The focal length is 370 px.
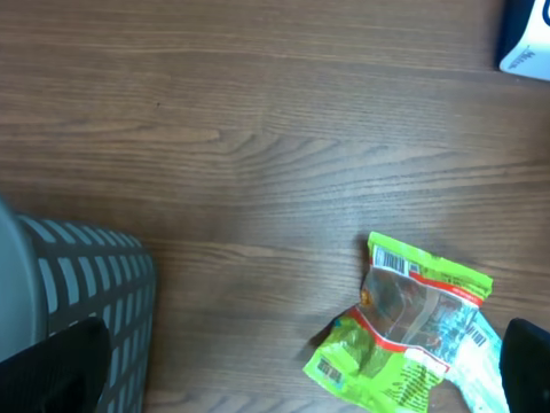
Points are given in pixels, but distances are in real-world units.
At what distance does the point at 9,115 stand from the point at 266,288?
327 millimetres

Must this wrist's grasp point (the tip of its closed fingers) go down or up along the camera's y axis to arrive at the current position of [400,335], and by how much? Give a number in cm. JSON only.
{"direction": "down", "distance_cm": 9.3}

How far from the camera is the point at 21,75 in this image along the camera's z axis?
41.1 centimetres

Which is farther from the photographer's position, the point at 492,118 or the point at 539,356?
the point at 492,118

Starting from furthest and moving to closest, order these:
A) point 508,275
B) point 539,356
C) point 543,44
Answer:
point 508,275, point 543,44, point 539,356

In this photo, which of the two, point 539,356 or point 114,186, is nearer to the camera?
point 539,356

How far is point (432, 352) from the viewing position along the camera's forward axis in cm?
36.2

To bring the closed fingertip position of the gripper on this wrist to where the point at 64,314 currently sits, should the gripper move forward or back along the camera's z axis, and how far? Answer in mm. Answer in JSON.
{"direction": "forward", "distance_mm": 83}

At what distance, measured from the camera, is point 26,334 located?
13.3 centimetres

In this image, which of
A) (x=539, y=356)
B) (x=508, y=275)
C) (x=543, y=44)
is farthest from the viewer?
(x=508, y=275)

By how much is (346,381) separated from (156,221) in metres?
0.258

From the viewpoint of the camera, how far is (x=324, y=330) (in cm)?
40.4

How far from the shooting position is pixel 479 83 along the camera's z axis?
41.4cm

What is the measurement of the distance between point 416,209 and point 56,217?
0.389 metres

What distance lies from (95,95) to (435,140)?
0.377m

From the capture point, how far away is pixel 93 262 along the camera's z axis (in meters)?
0.227

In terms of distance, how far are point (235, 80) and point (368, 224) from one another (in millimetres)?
215

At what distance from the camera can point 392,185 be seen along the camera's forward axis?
0.409 metres

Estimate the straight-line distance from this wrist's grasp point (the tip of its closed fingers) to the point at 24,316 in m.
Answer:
0.100

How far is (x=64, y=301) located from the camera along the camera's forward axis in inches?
7.06

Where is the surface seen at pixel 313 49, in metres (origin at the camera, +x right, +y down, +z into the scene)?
(0.044, -0.175, 0.414)

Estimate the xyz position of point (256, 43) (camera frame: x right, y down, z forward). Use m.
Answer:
(-0.020, -0.181, 0.414)

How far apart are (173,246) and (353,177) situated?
209 mm

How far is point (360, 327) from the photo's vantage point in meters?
0.364

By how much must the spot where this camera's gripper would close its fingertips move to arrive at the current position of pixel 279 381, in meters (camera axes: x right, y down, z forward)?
(-0.001, 0.156, 0.308)

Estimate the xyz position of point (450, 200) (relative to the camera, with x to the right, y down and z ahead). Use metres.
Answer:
(0.201, -0.007, 0.409)
